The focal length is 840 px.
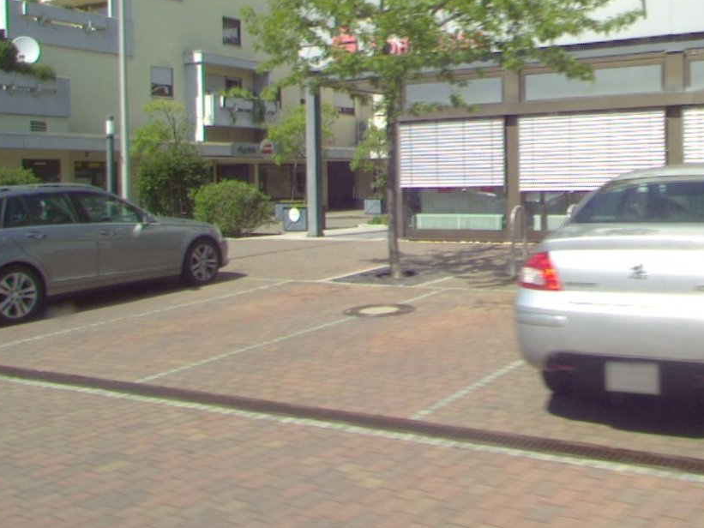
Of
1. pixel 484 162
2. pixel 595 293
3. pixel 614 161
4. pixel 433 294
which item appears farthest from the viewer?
pixel 484 162

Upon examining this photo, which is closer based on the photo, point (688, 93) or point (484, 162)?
point (688, 93)

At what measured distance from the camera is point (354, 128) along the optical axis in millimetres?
48303

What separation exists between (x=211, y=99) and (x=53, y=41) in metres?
6.90

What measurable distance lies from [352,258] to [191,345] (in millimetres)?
6533

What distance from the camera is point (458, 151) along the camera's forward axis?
1624 centimetres

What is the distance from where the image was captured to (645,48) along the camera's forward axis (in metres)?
13.9

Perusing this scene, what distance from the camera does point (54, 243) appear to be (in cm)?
1022

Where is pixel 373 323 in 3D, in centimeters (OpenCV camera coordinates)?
(24, 57, 857)

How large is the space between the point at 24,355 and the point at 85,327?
1.26 m

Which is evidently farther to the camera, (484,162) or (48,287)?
(484,162)

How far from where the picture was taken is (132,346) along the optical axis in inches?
323

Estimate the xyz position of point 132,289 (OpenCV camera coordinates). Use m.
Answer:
(-2.92, 0.31, 12.20)

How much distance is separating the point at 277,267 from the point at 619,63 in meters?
6.81

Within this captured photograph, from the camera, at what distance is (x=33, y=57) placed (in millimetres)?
32396

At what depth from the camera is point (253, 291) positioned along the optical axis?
1127 centimetres

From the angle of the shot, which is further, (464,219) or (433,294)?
(464,219)

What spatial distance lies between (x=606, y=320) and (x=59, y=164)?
1206 inches

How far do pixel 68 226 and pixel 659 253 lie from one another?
786cm

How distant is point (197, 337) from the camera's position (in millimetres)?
8408

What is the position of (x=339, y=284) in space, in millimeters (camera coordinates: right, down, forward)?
(-126, 250, 11422)

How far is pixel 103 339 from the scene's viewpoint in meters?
8.73

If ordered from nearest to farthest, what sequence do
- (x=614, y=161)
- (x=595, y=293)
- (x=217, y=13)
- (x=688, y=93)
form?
(x=595, y=293) → (x=688, y=93) → (x=614, y=161) → (x=217, y=13)
